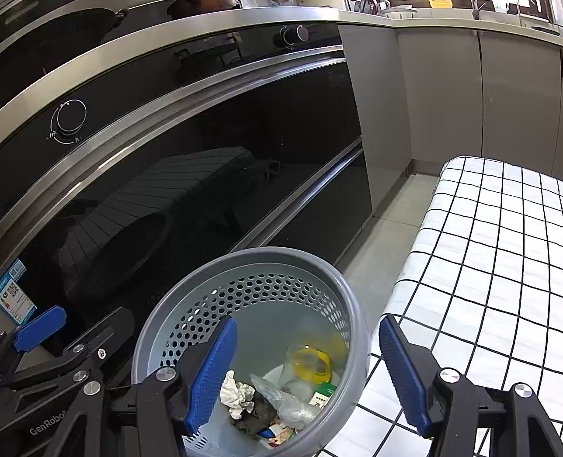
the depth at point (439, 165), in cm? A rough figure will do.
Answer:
110 centimeters
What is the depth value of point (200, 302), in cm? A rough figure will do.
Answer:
35 centimeters
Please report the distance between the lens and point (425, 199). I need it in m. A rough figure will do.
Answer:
1.04 meters
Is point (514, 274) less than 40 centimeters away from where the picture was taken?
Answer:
yes
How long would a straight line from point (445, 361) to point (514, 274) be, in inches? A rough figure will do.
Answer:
5 inches
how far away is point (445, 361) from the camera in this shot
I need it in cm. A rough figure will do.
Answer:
18 centimeters
